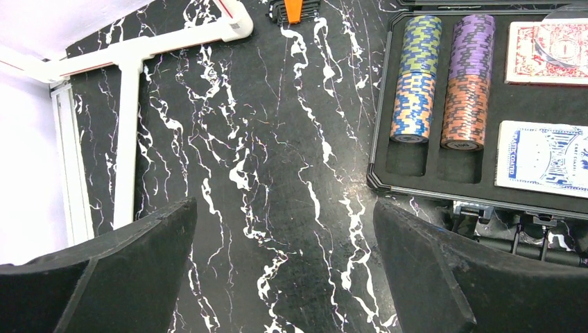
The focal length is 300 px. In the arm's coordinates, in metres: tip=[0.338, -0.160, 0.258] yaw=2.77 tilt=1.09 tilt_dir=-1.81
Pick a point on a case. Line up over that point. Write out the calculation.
Case: at (378, 139)
Where the gripper would land: (332, 219)
Offset right in the image ≈ 0.058 m
Offset up in the image ≈ 0.085 m
Image right, in the arm's axes = (cos(yaw), sin(yaw)) = (cos(2.77), sin(2.77)) = (-0.932, 0.363)
Image up, in the arm's axes = (-sin(yaw), cos(yaw)) = (-0.363, -0.932)
Move = offset right × image right + offset up × image up = 0.058 × (-0.932, 0.363) + 0.085 × (-0.363, -0.932) = (-0.085, -0.058) m
New position = tip + move = (0.338, -0.160) + (-0.085, -0.058) = (0.253, -0.218) m
Length of the move = √((-0.085)² + (-0.058)²) = 0.103 m
Lined up to begin with (within 0.02 m)? 0.103 ≥ 0.02, so no
